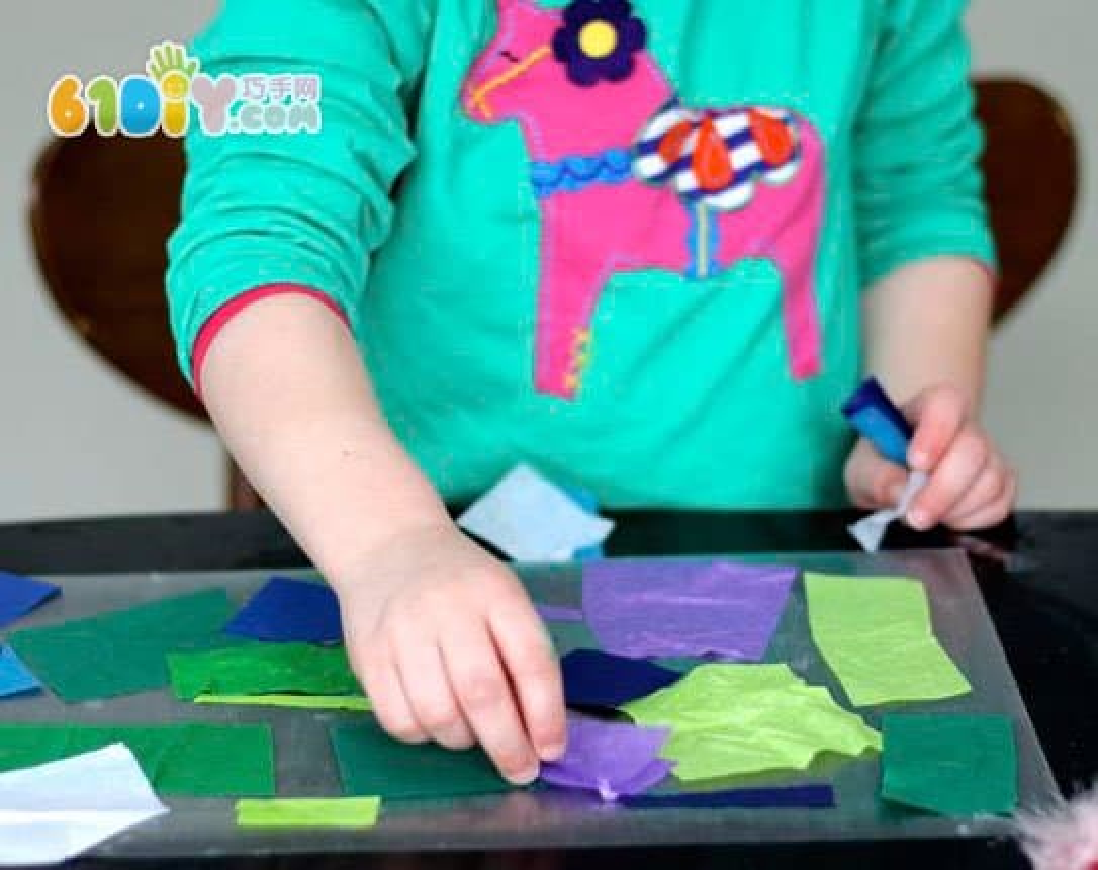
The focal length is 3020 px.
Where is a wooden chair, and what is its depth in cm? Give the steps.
Pixel: (144, 185)
Edge pixels: (39, 257), (1074, 177)
Apparent size = sqrt((1074 - 39)^2 + (257 - 177)^2) = 1038 px
Real size ≈ 49.8 cm
Distance = focal length * real size / apparent size = 3020 * 49.8 / 1038 = 144.9 cm
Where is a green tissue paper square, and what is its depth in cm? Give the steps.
Pixel: (124, 646)
Edge pixels: (31, 668), (231, 614)
Apparent size = sqrt((231 - 31)^2 + (668 - 614)^2) = 207 px
Real size ≈ 6.5 cm
Distance = focal length * real size / apparent size = 3020 * 6.5 / 207 = 94.8 cm
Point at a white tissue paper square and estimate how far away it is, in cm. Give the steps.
Pixel: (532, 520)
Edge pixels: (472, 506), (607, 535)
Apparent size = sqrt((607 - 472)^2 + (535 - 506)^2) = 138 px
Real size ≈ 4.9 cm
Distance = focal length * real size / apparent size = 3020 * 4.9 / 138 = 107.2 cm
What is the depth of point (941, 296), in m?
1.170
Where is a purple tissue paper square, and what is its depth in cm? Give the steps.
Pixel: (686, 607)
Edge pixels: (583, 605), (783, 610)
Apparent size = sqrt((783 - 583)^2 + (610 - 605)^2) = 200 px
Real size ≈ 6.5 cm
Distance = focal length * real size / apparent size = 3020 * 6.5 / 200 = 98.2 cm
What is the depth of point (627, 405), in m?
1.123
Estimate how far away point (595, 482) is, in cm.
112.9
